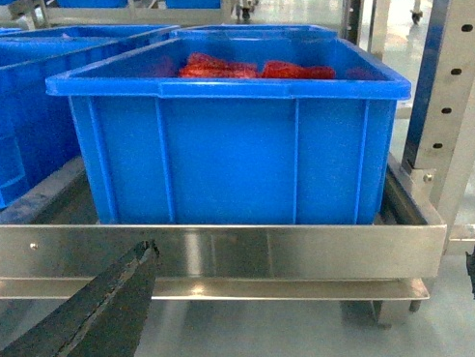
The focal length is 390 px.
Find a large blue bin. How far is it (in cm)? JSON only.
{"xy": [178, 150], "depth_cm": 39.4}
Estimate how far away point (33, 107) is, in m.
0.50
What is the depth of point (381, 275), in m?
0.43
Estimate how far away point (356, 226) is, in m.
0.41
